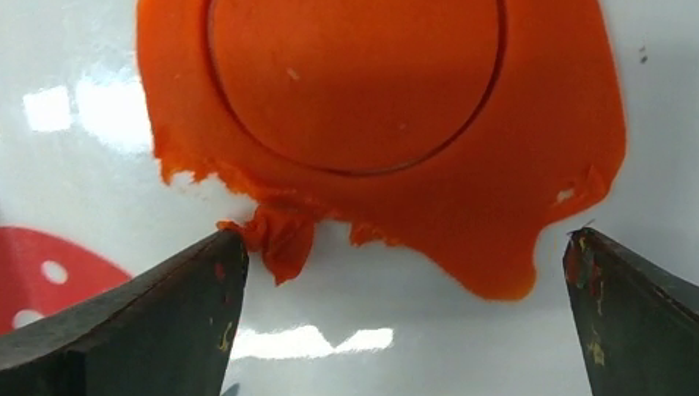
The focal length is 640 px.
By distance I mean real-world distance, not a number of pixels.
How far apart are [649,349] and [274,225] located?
89mm

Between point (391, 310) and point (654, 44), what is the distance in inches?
3.56

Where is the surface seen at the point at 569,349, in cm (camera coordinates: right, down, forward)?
(5.7, 3.9, 16.2)

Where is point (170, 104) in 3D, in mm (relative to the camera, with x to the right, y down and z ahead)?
(-41, -22, 150)

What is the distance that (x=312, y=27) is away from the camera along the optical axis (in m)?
0.142

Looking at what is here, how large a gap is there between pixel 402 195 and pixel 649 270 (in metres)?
0.061

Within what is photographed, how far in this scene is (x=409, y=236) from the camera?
0.155 m

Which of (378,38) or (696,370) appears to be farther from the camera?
(378,38)

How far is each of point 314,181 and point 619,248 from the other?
6.9cm

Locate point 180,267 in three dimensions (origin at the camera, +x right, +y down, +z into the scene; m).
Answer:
(-0.030, 0.012, 0.119)

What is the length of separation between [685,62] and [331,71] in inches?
3.29

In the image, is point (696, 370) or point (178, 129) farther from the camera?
point (178, 129)

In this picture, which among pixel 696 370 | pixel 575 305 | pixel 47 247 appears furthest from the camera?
pixel 47 247

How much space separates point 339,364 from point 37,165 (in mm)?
87

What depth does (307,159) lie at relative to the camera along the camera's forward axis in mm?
150

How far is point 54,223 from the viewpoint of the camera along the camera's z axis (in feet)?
0.521

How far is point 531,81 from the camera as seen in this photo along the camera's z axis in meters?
0.141

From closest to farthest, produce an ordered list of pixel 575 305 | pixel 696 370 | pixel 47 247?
pixel 696 370
pixel 575 305
pixel 47 247

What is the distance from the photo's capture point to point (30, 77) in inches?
5.90

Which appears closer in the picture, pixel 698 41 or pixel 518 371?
pixel 698 41

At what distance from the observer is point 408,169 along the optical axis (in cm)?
14.9

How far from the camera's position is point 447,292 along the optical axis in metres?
0.159

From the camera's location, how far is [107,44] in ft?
0.483
